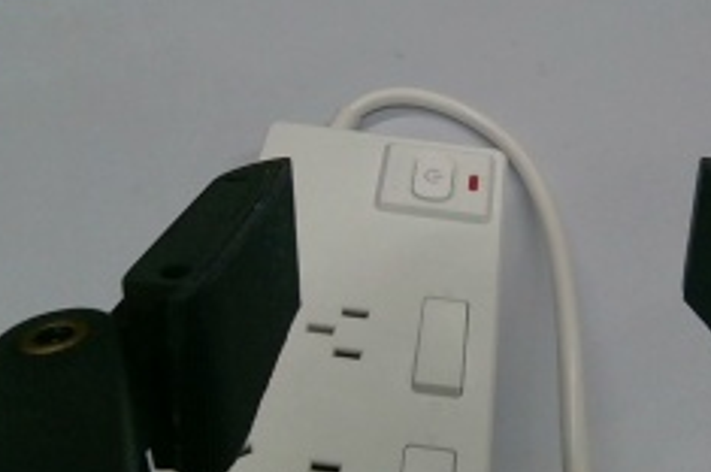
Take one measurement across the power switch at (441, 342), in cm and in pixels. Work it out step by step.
Physical span ≈ 2.8 cm
Edge pixels: (436, 394), (446, 301)
Apparent span = √((446 - 436)² + (394 - 301)²) = 94 px
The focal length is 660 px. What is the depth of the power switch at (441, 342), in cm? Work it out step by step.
Depth = focal length × physical span / apparent span = 660 × 2.8 / 94 = 19.7 cm
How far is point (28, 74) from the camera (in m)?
0.272
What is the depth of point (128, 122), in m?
0.261
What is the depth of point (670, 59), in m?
0.303
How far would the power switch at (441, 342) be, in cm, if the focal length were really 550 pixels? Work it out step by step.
Depth = focal length × physical span / apparent span = 550 × 2.8 / 94 = 16.4 cm
